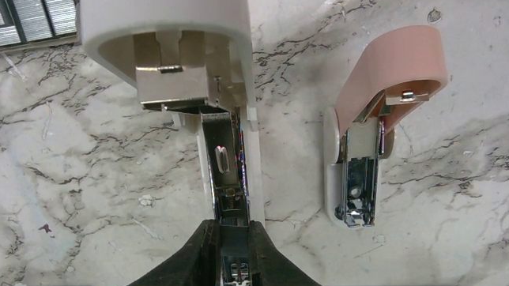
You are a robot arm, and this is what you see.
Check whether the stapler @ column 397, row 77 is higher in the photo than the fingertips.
Yes.
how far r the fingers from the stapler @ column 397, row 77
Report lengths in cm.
Looks like 8.7 centimetres.
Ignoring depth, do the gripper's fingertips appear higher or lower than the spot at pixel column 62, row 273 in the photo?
In the photo, the gripper's fingertips appear higher than the spot at pixel column 62, row 273.
